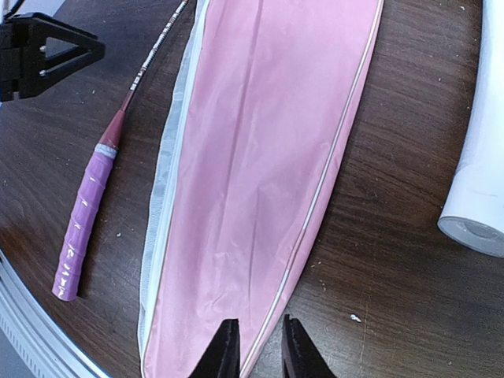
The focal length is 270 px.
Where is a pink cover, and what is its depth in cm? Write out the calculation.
Position in the image: (282, 66)
Endpoints: (179, 172), (327, 200)
Size in the image = √((327 − 179)² + (200 − 172)²) = 151 px
Physical size ≈ 11.9 cm
Distance = focal length × physical size / size in the image = 270 × 11.9 / 151 = 21.3 cm
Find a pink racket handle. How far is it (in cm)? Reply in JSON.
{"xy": [98, 168], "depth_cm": 23.4}
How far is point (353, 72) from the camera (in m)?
0.209
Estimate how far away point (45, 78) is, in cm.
16.6
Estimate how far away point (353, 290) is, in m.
0.180
